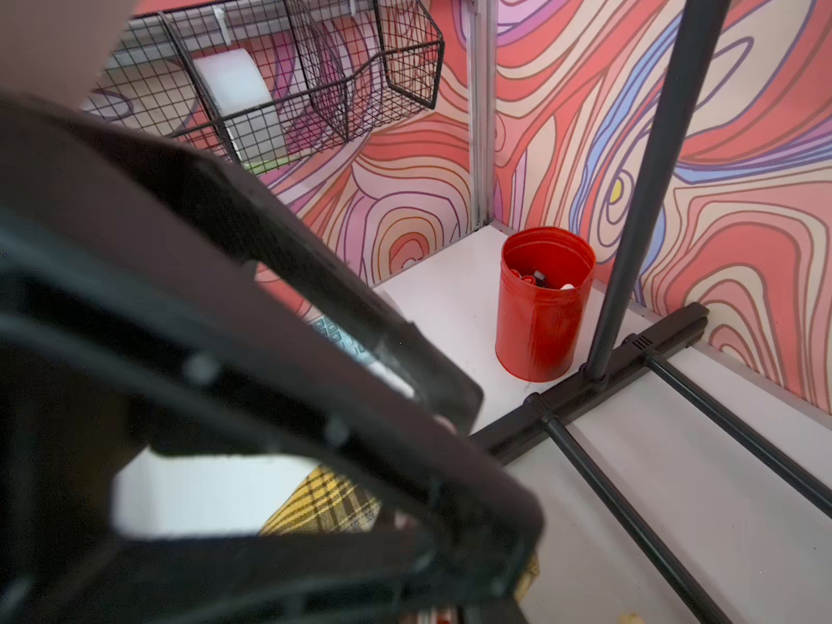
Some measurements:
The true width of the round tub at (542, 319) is 0.09 meters.
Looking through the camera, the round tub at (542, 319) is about 0.39 meters away.
